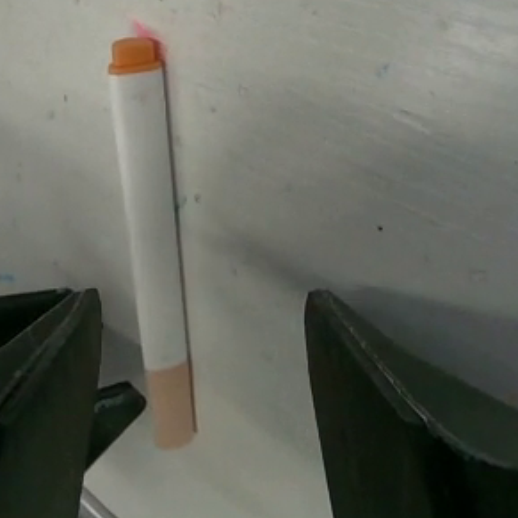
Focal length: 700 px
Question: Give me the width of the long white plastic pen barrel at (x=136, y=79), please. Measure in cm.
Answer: 1.3

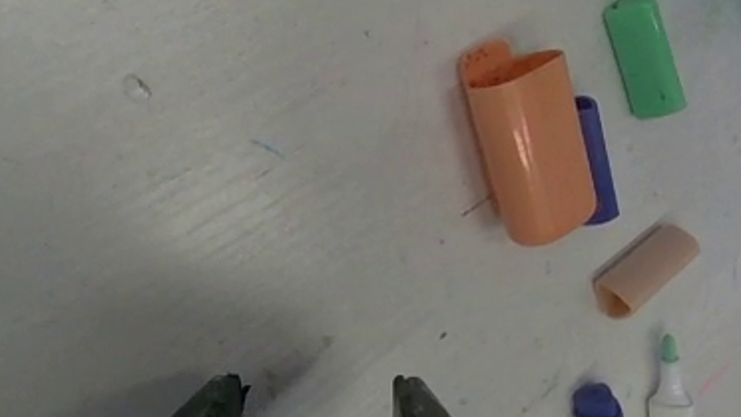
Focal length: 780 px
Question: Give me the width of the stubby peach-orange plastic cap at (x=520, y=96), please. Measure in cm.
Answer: 2.2

